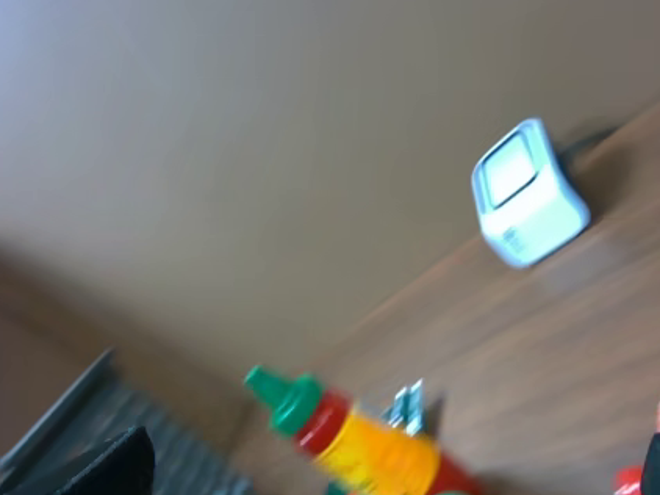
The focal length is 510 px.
do i go right to grab the bottle at pixel column 349, row 444? True or false? Answer: false
remaining gripper advance to the bottle at pixel column 349, row 444? Measure in mm. Number only. Answer: 175
